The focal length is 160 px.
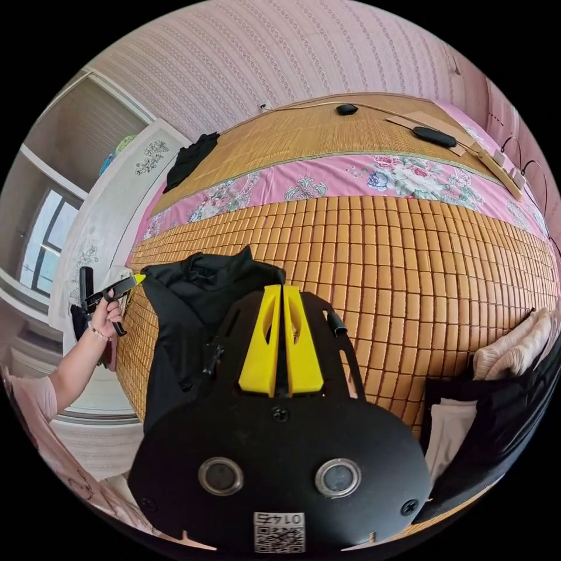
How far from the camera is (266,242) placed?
333 mm

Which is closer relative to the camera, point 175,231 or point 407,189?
point 407,189

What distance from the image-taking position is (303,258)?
28.8 cm

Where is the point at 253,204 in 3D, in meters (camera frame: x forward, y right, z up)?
(0.392, -0.074, 0.218)

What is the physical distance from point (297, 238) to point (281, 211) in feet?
0.30

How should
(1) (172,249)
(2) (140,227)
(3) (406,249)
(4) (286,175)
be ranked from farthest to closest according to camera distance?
1. (2) (140,227)
2. (1) (172,249)
3. (4) (286,175)
4. (3) (406,249)

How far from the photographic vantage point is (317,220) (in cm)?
30.0

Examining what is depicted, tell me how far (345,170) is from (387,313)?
33.4cm

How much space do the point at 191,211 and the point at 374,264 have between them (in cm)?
63.9

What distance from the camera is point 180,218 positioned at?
0.58 meters

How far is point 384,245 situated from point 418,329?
14.2 centimetres

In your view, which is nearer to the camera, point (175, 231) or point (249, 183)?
point (249, 183)

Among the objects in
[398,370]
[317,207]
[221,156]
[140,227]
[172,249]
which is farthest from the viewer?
[140,227]

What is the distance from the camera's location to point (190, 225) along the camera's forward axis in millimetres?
508

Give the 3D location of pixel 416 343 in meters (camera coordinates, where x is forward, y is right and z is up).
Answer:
(0.176, 0.189, -0.078)

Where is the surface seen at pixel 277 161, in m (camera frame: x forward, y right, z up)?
(0.426, -0.015, 0.395)

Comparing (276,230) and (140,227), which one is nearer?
(276,230)

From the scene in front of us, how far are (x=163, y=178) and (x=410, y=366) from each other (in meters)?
1.65

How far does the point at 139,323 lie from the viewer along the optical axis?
1.582 ft

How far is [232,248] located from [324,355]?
351mm

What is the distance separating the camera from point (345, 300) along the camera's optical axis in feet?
0.78

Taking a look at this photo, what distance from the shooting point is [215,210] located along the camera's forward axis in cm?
46.7

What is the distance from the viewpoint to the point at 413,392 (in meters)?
0.16
